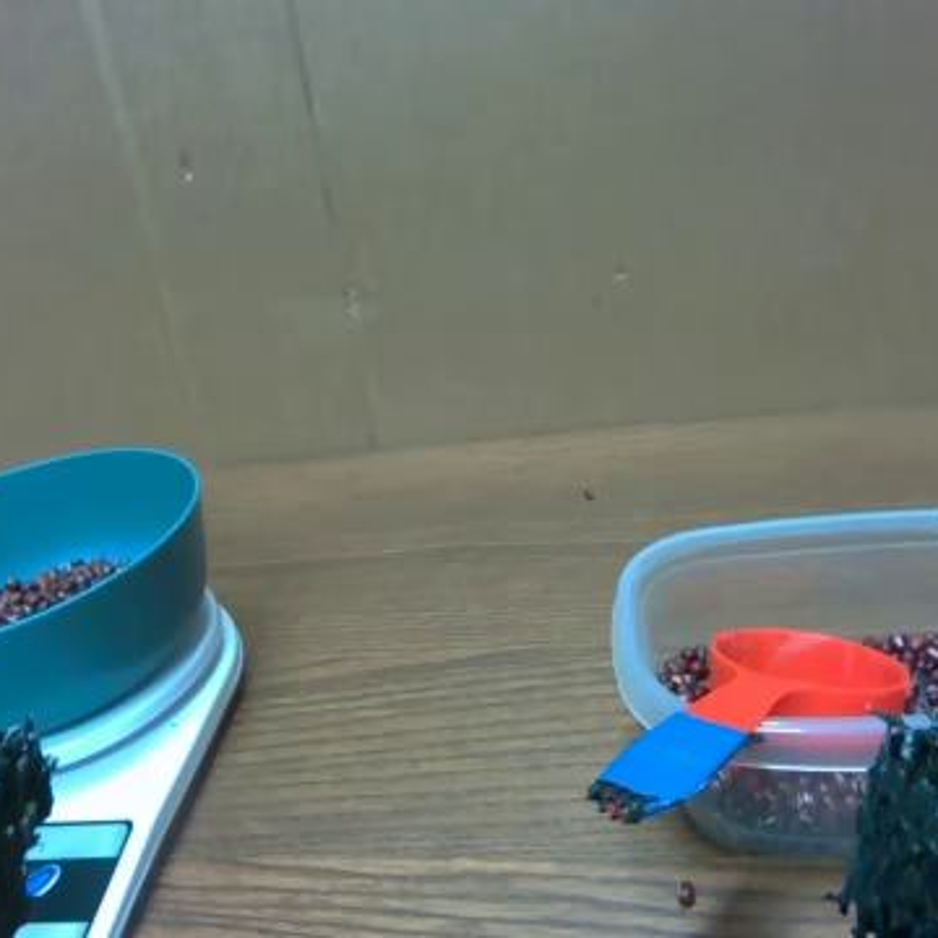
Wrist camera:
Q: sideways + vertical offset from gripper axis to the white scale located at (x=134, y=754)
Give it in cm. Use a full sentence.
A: In the gripper's own frame, pointing the fingers straight at the white scale located at (x=134, y=754) calls for a shift of 13.6 cm left and 18.2 cm down.
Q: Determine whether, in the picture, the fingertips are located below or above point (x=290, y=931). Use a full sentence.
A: In the picture, the fingertips are above point (x=290, y=931).
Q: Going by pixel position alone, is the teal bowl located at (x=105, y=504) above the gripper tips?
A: Yes.
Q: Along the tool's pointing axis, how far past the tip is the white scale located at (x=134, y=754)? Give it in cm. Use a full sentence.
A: The white scale located at (x=134, y=754) lies ahead of the gripper tips, along the gripper axis, by 19.5 cm.
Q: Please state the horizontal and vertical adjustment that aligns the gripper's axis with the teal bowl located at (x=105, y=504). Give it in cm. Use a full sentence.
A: The alignment correction needed for the teal bowl located at (x=105, y=504) in the gripper's own frame is 18.9 cm left and 13.2 cm down.
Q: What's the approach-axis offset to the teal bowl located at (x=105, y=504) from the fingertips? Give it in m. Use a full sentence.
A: The fingertips would come level with the teal bowl located at (x=105, y=504) after a forward move of 0.323 m.
